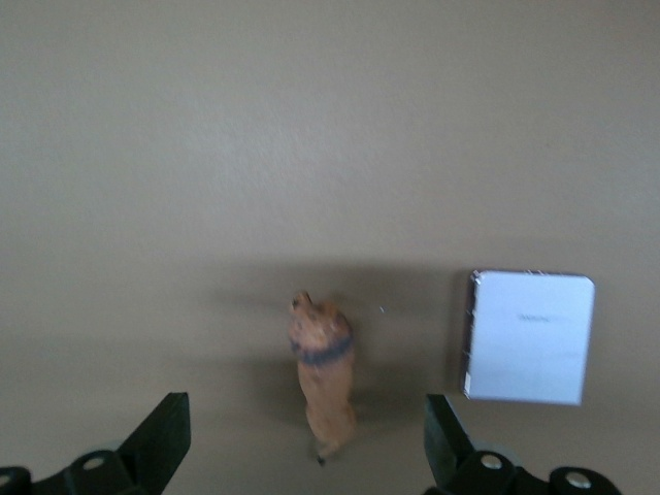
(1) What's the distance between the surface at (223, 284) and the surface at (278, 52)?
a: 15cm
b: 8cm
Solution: a: 15cm
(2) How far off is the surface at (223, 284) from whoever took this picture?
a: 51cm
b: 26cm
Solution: b: 26cm
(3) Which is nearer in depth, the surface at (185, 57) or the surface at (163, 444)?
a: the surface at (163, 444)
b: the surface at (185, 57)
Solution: a: the surface at (163, 444)
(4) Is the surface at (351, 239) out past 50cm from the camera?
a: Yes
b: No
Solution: b: No
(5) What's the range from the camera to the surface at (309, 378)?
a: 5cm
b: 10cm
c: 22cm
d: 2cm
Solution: c: 22cm
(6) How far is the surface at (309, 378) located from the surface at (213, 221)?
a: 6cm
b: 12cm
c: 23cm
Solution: b: 12cm
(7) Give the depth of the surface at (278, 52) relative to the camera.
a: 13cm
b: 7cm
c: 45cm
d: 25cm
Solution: d: 25cm
